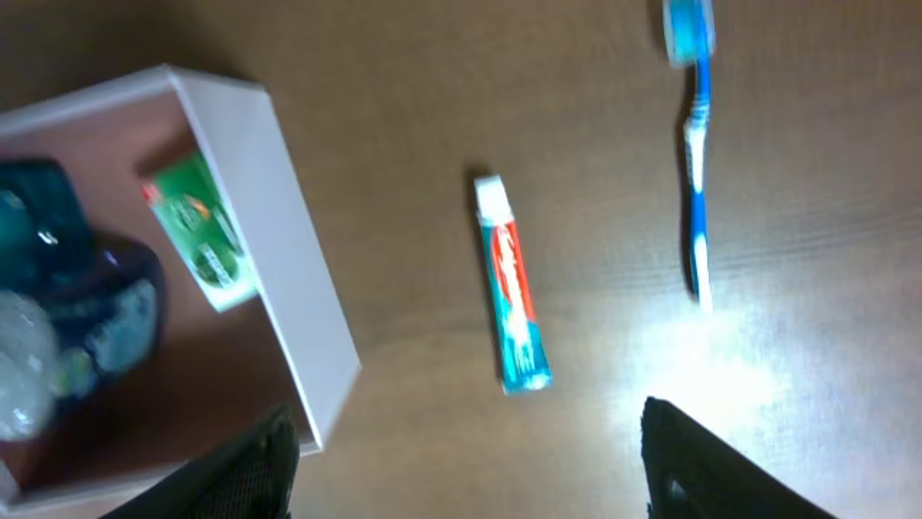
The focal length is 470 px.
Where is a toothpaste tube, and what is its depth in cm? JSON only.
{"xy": [526, 372], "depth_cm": 31.5}
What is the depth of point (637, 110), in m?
0.28
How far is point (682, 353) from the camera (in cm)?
32.3
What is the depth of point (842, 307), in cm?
31.3
